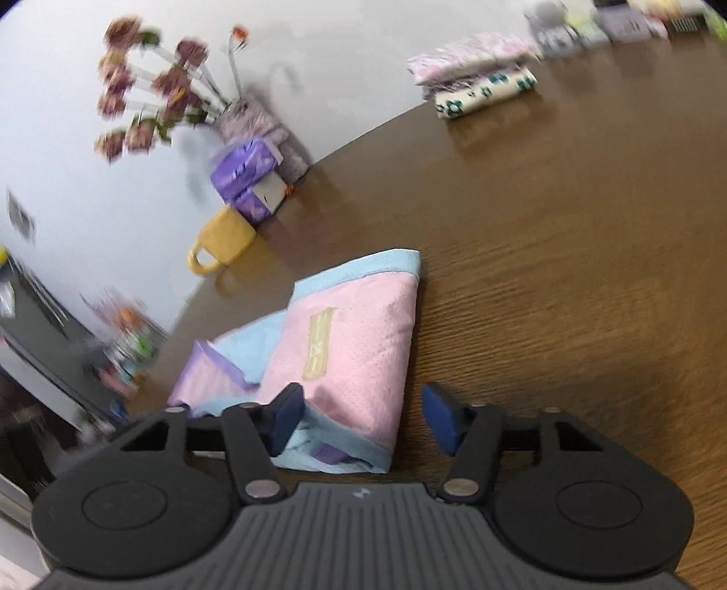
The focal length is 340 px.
* **the point at column 600, row 220 range from camera:** 6.6 inches.
* **the point at column 475, row 420 distance from viewpoint:** 3.4 inches.
* **depth to the point at column 125, row 307:** 61.7 inches.
* **Distance (the point at column 122, row 100, the point at column 326, row 372):** 31.5 inches.
